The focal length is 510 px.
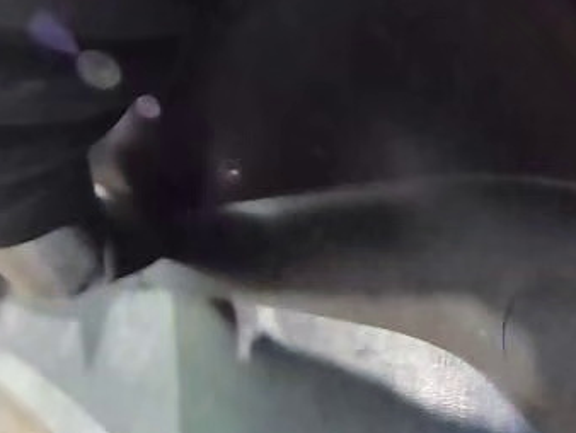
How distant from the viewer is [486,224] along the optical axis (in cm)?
9.8

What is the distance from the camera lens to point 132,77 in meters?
0.068

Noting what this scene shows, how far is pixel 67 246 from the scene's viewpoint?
0.288ft

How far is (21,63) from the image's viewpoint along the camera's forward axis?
59 mm

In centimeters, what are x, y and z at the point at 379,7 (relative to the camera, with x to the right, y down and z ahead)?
(1.5, -3.5, 8.8)

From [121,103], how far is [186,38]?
0.013 meters

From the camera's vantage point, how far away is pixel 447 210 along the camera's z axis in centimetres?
10.0

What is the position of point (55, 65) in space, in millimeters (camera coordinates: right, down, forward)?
(-29, -19, 61)

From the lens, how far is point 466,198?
99mm

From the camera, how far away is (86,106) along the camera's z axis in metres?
0.067

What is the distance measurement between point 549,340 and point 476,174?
0.103 feet

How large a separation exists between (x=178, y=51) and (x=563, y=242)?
0.072 metres

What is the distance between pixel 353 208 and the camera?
0.335ft

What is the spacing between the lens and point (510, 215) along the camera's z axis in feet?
0.315

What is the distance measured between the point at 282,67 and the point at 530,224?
0.053 meters

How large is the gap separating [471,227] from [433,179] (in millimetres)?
11

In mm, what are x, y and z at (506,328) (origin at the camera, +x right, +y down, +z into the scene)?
(39, 20, 95)
